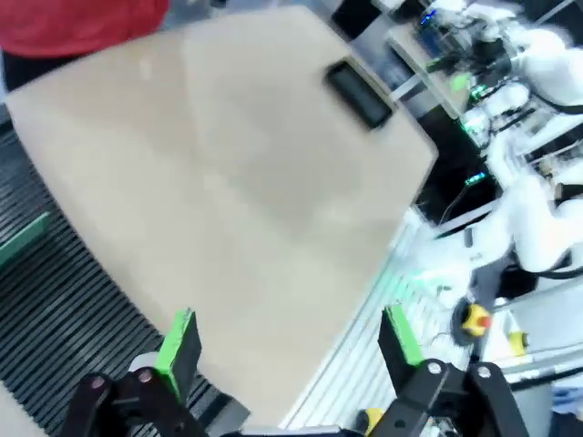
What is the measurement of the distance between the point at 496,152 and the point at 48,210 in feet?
6.824

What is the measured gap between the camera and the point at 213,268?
16.28 inches

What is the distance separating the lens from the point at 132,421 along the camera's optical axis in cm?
8.7

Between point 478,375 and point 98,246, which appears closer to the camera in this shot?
point 478,375

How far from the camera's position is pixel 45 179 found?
1.061ft

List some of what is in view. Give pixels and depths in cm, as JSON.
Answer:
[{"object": "PCB", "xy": [23, 238], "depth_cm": 24.5}, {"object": "rack", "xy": [64, 319], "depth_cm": 27.1}, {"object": "tray", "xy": [357, 94], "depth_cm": 75.6}]

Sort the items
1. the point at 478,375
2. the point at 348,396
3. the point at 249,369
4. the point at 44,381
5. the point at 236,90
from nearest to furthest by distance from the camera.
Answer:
1. the point at 478,375
2. the point at 44,381
3. the point at 249,369
4. the point at 236,90
5. the point at 348,396

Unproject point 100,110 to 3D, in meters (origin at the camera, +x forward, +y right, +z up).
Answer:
(0.397, -0.271, 0.161)

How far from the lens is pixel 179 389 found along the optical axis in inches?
3.96

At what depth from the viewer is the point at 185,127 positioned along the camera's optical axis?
1.531 feet

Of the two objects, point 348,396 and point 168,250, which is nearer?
point 168,250

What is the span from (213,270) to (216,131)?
0.222 m

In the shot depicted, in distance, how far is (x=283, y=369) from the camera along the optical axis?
0.410m

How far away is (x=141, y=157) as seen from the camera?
41.0cm

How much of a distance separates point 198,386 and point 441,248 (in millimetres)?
734

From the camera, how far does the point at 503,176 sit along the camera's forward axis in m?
1.601

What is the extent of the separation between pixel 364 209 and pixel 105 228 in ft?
1.486

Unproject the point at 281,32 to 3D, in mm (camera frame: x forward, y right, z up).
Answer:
(705, -22, 462)
